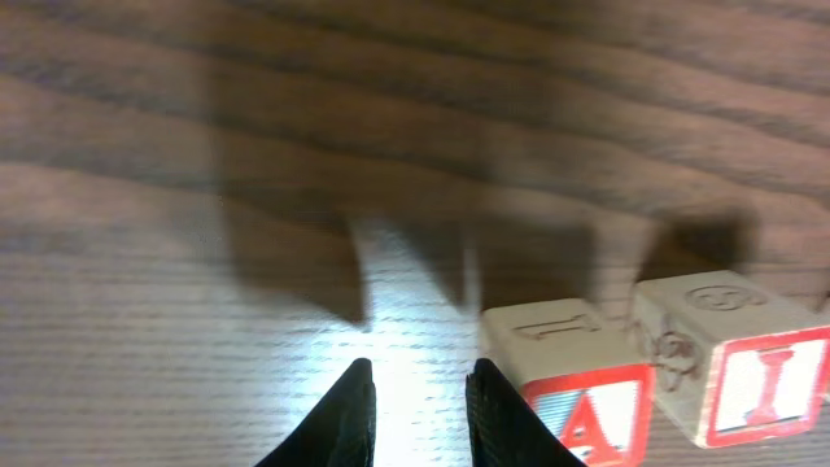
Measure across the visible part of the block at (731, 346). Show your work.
Real span ≈ 4.3 cm
Edge pixels: (721, 271), (745, 442)
Apparent span = √((745 - 721)² + (442 - 271)²) = 173 px
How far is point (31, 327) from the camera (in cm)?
9.6
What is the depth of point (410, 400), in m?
0.117
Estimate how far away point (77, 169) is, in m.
0.087
